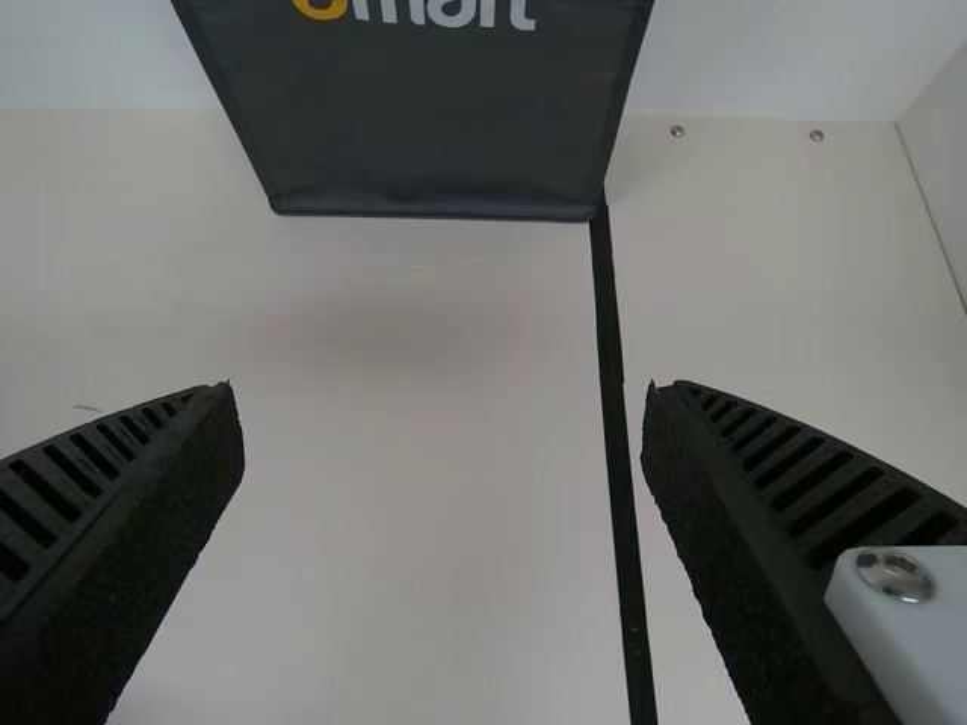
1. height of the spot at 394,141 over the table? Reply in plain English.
Relative to the table, the height of the spot at 394,141 is 3.3 inches.
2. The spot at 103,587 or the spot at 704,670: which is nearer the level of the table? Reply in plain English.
Of the spot at 103,587 and the spot at 704,670, the spot at 704,670 is lower.
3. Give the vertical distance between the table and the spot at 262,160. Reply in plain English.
Measured up from the table, the spot at 262,160 is at 2.4 inches.
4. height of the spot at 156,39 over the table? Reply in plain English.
Relative to the table, the height of the spot at 156,39 is 2.9 inches.
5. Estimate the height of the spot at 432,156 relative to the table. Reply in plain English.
Relative to the table, the height of the spot at 432,156 is 2.7 inches.
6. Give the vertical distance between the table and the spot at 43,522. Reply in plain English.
Relative to the table, the height of the spot at 43,522 is 14.2 inches.
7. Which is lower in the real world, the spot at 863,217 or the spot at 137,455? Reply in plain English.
The one that's lower is the spot at 863,217.
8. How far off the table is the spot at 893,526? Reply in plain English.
Relative to the table, the height of the spot at 893,526 is 14.4 inches.
